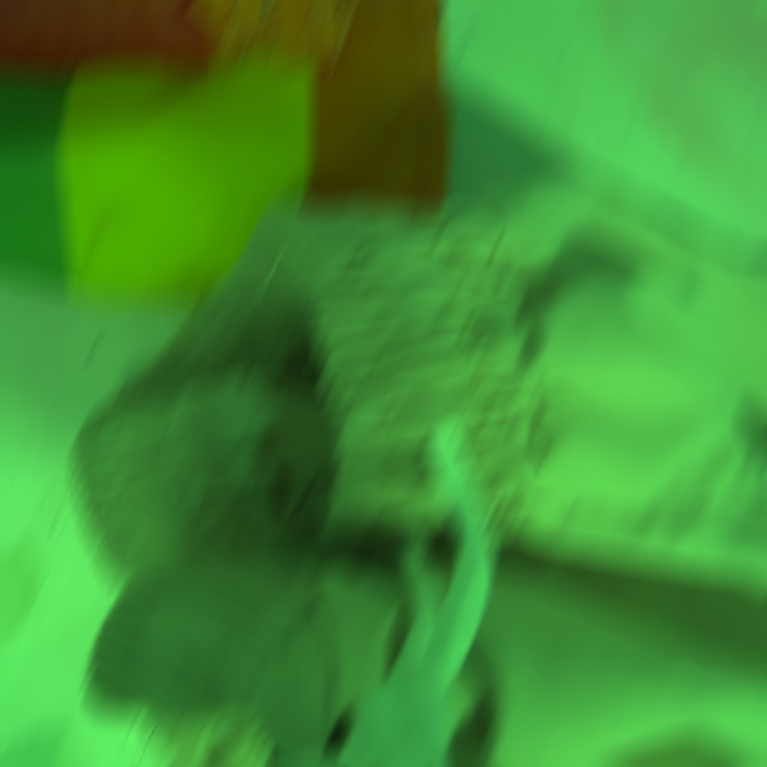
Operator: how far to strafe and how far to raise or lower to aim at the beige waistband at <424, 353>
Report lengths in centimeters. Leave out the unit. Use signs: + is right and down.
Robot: (2.6, -5.3)
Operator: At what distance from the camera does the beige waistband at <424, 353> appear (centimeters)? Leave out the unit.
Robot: 11.0
